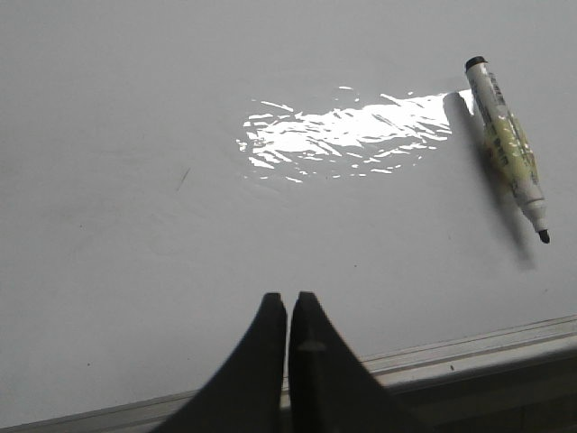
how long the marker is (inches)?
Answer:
5.0
